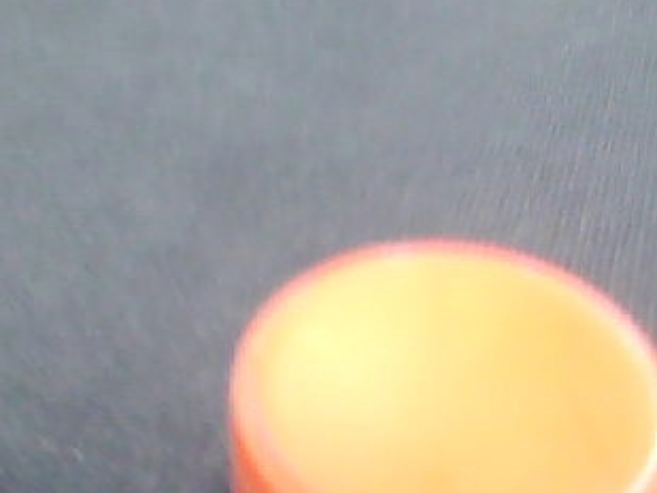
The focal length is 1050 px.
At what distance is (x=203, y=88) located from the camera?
0.26 metres

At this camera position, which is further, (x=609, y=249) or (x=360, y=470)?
(x=609, y=249)

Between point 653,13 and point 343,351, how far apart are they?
0.783ft

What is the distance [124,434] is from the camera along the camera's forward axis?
176mm

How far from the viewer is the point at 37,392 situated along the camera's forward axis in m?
0.18

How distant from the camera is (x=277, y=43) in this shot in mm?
275

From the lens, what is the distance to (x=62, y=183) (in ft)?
0.74

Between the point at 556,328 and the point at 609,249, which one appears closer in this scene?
the point at 556,328

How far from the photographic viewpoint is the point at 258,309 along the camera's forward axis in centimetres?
20.2

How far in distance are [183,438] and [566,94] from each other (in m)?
0.14

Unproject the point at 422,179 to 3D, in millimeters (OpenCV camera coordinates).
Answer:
(21, -15, 236)

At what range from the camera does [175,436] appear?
17.6 cm

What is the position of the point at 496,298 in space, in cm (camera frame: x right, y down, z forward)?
(1.6, 0.5, 10.2)

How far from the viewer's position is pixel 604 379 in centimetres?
9.6

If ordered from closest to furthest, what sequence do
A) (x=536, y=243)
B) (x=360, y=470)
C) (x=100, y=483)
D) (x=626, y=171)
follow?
(x=360, y=470) < (x=100, y=483) < (x=536, y=243) < (x=626, y=171)

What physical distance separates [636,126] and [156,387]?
140 millimetres

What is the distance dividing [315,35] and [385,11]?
0.080 ft

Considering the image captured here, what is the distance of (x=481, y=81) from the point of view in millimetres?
268

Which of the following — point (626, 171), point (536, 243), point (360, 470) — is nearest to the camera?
point (360, 470)

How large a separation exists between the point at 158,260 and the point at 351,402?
124 millimetres

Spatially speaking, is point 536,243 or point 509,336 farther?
point 536,243

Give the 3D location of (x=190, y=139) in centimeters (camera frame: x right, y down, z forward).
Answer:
(-3.1, -2.4, 24.1)
